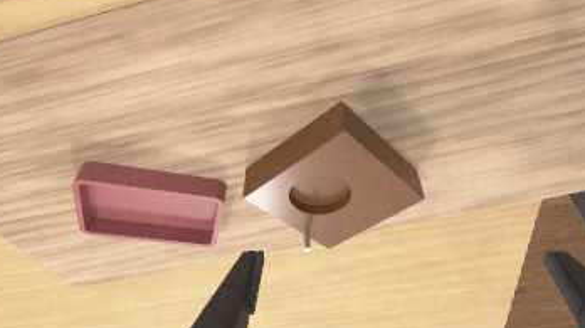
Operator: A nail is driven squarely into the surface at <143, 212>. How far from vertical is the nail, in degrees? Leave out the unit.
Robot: 0
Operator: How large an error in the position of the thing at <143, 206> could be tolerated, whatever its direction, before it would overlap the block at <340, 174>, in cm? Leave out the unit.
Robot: 2.3
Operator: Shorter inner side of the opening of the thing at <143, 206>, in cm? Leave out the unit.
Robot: 5.5
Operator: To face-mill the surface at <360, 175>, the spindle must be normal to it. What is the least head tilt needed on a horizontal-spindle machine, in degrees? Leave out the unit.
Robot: 90
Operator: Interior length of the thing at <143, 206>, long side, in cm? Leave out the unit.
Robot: 9.0
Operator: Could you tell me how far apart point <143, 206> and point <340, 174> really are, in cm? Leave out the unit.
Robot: 15.5
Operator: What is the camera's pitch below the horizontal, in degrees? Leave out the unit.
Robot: 44
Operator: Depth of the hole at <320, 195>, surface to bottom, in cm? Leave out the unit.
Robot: 0.8
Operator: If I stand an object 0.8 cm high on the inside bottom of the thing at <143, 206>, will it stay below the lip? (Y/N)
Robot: Y
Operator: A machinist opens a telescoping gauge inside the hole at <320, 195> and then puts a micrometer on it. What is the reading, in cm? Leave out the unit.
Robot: 4.2
